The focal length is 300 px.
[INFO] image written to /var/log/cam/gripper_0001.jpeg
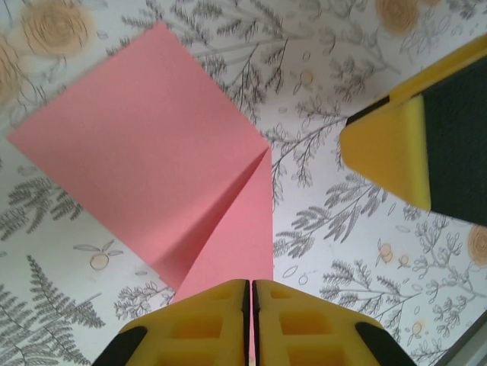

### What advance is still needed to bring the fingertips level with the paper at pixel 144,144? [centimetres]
Looks like 8.0 centimeters.

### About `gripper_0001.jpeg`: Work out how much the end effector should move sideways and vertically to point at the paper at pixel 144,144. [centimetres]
I'd say 5.5 centimeters left and 2.2 centimeters up.

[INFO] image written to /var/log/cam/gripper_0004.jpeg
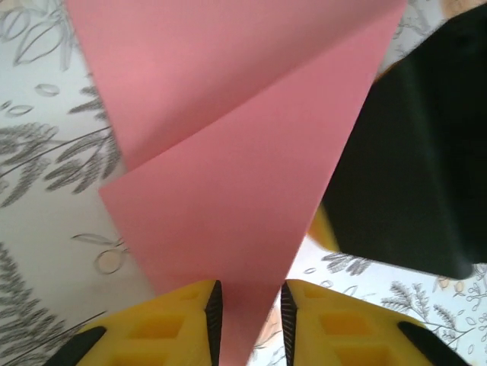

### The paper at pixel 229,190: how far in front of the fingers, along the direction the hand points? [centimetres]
Looks like 1.2 centimeters.

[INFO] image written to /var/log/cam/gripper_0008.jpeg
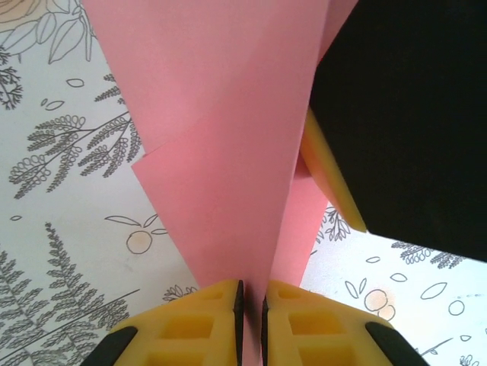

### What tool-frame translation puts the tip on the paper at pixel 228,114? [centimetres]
Move the gripper 0.8 centimeters left, 4.8 centimeters up and 3.4 centimeters forward.

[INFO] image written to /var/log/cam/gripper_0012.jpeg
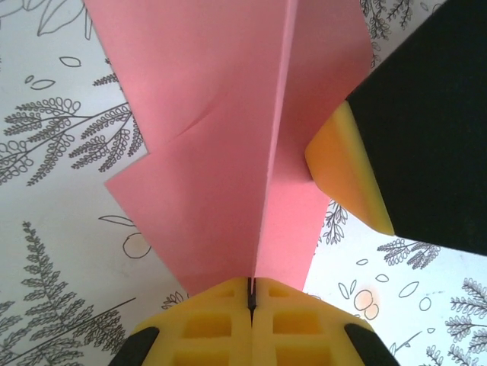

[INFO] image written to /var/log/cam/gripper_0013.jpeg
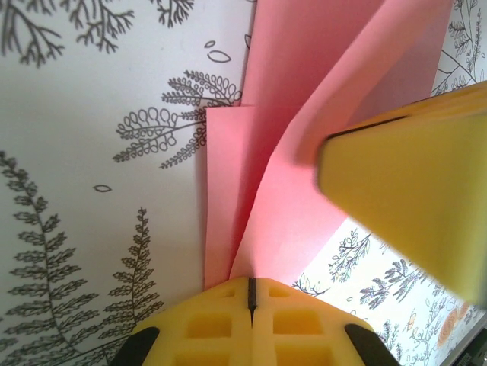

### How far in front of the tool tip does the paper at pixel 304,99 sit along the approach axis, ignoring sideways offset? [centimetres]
I'd say 2.1 centimeters.

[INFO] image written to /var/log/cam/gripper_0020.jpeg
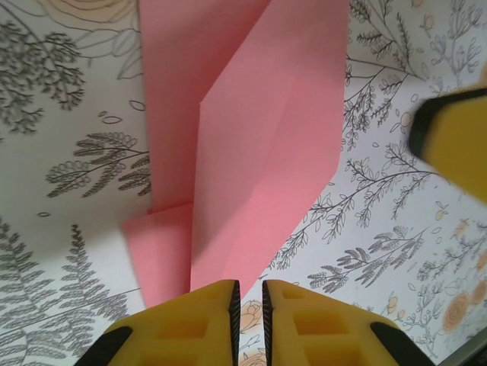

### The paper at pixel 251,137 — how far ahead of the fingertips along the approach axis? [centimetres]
About 5.7 centimeters, forward only.

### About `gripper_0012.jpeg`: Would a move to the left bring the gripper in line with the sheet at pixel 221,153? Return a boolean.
true

